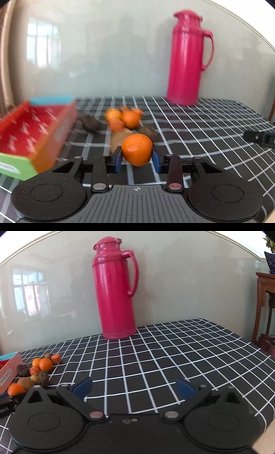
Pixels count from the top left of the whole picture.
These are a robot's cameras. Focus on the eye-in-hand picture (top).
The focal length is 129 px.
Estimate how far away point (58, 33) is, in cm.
37.5
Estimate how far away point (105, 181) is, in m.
0.065
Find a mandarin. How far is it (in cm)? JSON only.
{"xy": [137, 149], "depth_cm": 12.1}
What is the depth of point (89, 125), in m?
0.260
